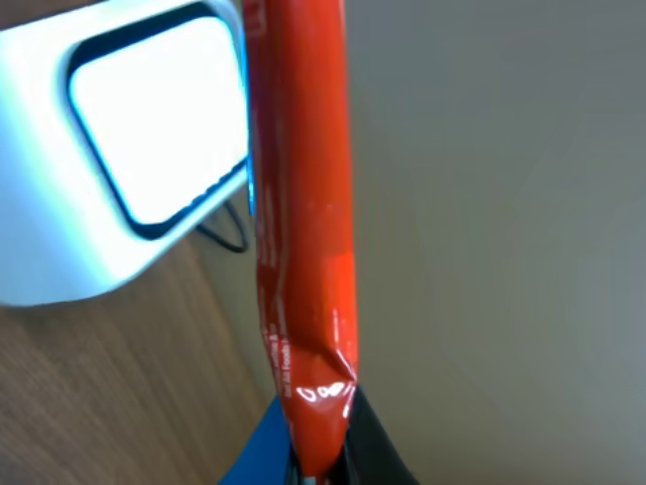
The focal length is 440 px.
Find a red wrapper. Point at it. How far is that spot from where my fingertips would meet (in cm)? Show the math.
Where the fingertips would meet: at (319, 401), depth ≈ 9.5 cm
Red wrapper: at (295, 28), depth ≈ 5.6 cm
Forward = object depth - fingertip depth = 5.6 - 9.5 = -3.9 cm
Right of the fingertips ≈ -0.3 cm
Down from the fingertips ≈ -6.2 cm
Straight-line distance = √(forward² + right² + down²) = √((-3.9)² + (-0.3)² + (-6.2)²) = 7.3 cm
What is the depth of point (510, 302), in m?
0.32
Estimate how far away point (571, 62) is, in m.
0.22
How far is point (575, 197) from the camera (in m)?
0.26
